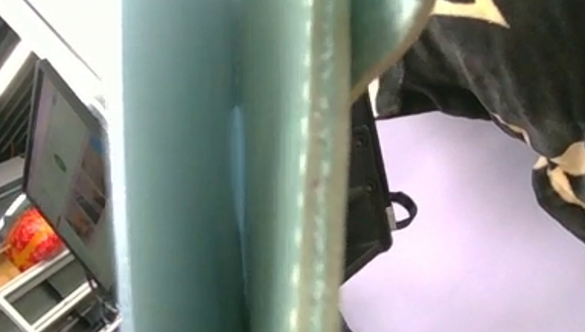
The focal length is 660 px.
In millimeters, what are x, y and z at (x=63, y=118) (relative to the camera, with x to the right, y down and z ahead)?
(-221, -46, 641)

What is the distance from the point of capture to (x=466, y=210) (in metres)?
0.67

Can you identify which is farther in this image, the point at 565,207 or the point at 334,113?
the point at 565,207

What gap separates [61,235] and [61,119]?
0.24 m

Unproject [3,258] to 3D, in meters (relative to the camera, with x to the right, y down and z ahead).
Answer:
(-1.965, 0.630, 4.461)

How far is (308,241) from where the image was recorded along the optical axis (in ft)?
0.21

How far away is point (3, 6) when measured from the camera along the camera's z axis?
73.6 centimetres

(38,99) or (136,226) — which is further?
(38,99)

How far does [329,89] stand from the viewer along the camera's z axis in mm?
65

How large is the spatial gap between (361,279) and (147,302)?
673mm

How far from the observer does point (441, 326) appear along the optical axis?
715 millimetres

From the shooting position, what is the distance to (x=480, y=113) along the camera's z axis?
594 millimetres

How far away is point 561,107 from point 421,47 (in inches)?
5.20

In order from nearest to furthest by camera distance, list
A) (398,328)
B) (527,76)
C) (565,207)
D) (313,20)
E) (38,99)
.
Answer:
(313,20) < (527,76) < (565,207) < (38,99) < (398,328)

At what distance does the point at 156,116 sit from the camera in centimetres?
7.0

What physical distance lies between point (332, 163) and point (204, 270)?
2.0cm

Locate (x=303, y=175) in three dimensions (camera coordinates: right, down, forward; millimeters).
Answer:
(1, 1, 65)

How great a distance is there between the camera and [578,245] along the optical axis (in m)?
0.64

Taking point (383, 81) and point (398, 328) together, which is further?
point (398, 328)

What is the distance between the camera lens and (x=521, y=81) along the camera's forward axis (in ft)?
1.52

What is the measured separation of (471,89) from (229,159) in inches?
19.94

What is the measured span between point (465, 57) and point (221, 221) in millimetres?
453

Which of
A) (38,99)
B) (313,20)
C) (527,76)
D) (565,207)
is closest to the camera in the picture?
(313,20)
